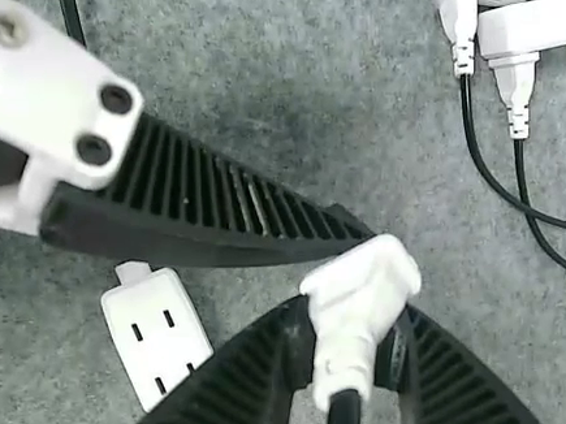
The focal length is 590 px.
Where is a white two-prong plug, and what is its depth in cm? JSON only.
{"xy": [354, 294], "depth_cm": 12.1}
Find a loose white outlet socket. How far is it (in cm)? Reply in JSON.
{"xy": [155, 336], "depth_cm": 22.9}
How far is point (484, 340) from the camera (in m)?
0.291
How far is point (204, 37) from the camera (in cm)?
25.5
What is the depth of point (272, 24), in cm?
26.4
